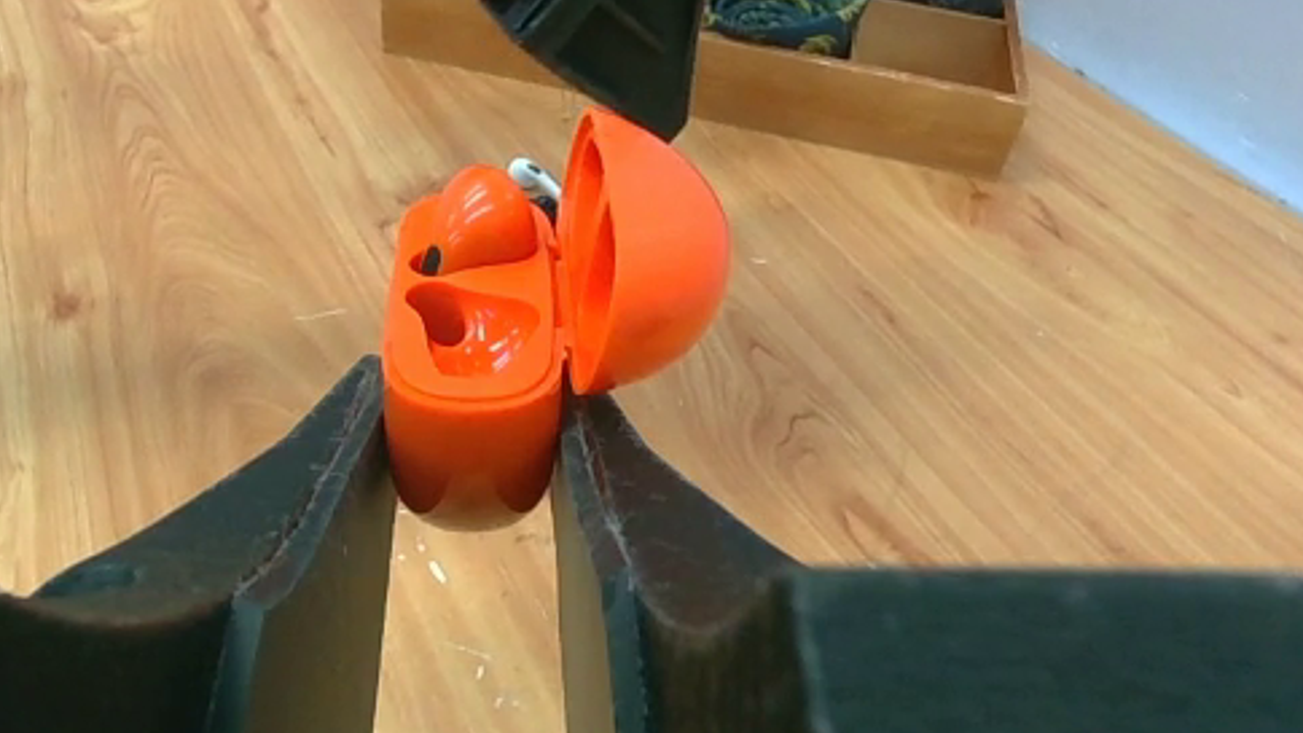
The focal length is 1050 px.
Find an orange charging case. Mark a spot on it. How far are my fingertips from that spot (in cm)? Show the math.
Where the fingertips would meet: pixel (476, 386), depth: about 14.9 cm
Orange charging case: pixel (538, 310), depth: about 12.2 cm
Forward = object depth - fingertip depth = 12.2 - 14.9 = -2.7 cm
Right of the fingertips: about 0.8 cm
Down from the fingertips: about -1.2 cm
Total distance = sqrt(forward^2 + right^2 + down^2) = sqrt((-2.7)^2 + 0.8^2 + (-1.2)^2) = 3.1 cm
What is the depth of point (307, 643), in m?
0.080
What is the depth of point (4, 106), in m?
0.536
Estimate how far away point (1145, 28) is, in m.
0.633
